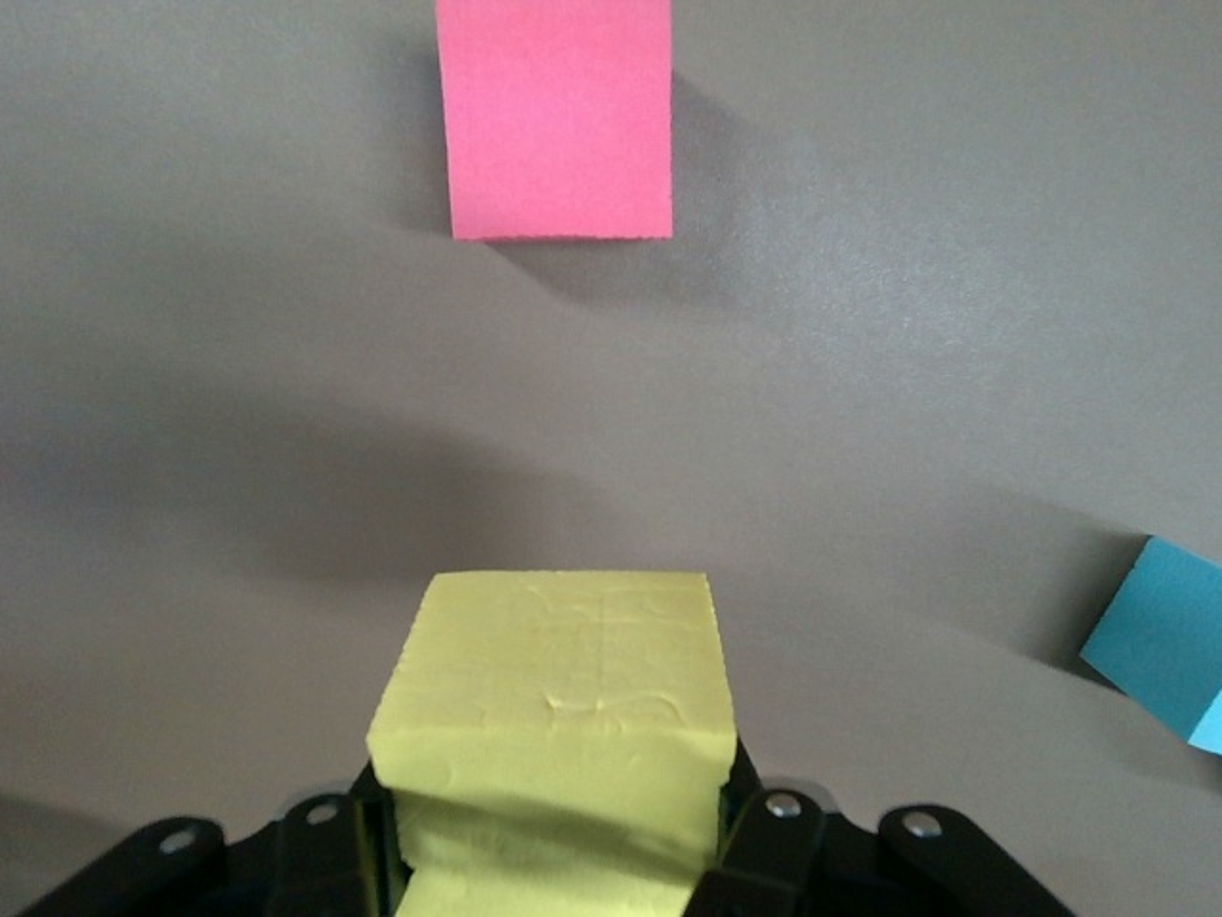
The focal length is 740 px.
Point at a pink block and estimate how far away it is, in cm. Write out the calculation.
Position in the image: (554, 85)
Edges: (445, 119), (669, 119)
Size in pixels = 669 - 445 = 224 px
Physical size ≈ 5.8 cm
Distance from the camera = focal length * physical size / size in pixels = 740 * 5.8 / 224 = 19.2 cm
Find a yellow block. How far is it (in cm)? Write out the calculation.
Position in the image: (554, 726)
Edges: (369, 744), (734, 744)
Size in pixels = 734 - 369 = 365 px
Physical size ≈ 5.8 cm
Distance from the camera = focal length * physical size / size in pixels = 740 * 5.8 / 365 = 11.8 cm
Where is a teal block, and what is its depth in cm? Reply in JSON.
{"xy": [1156, 640], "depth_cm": 27.8}
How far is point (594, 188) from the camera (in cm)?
19.8
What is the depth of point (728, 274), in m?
0.260
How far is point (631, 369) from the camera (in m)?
0.267
